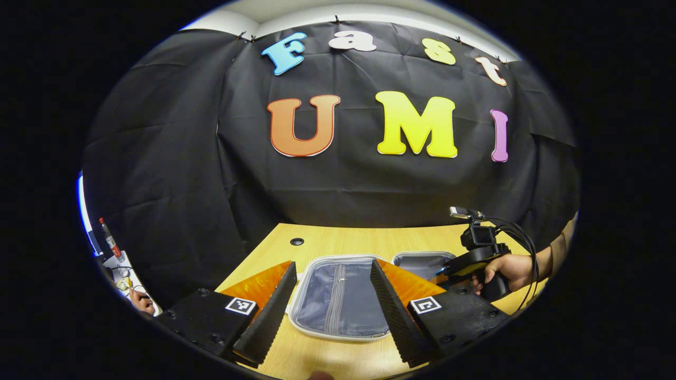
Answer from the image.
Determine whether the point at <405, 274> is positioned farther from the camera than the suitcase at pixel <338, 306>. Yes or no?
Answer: no
